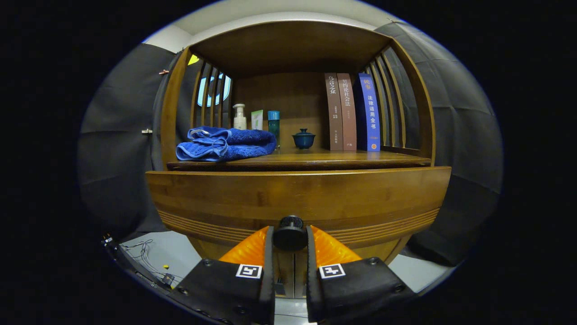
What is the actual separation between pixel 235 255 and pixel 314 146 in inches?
19.27

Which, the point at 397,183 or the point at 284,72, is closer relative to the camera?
the point at 397,183

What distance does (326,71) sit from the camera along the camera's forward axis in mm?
454

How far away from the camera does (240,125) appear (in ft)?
1.432

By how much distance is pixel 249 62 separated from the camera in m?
0.368

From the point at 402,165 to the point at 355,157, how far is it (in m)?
0.084

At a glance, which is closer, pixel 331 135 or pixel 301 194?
pixel 301 194

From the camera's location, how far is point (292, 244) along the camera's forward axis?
0.129 metres

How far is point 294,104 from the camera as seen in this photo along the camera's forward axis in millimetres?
505

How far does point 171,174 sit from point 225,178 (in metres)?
0.101

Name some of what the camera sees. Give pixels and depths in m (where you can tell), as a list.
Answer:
- countertop [351,158]: 0.212 m
- dark lidded cup [304,139]: 0.427 m
- folded blue towel [225,143]
- teal bottle [273,125]: 0.437 m
- white pump bottle [240,117]: 0.432 m
- floor [148,252]

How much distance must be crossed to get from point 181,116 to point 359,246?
124.6 cm

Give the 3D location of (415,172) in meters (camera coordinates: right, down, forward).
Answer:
(0.161, 0.005, 0.143)

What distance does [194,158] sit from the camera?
232 millimetres

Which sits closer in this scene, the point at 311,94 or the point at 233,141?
the point at 233,141

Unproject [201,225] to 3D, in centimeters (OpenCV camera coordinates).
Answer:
(-13.6, 9.7, 17.5)

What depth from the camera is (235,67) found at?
38.2 centimetres

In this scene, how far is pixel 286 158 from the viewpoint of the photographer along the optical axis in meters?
0.236
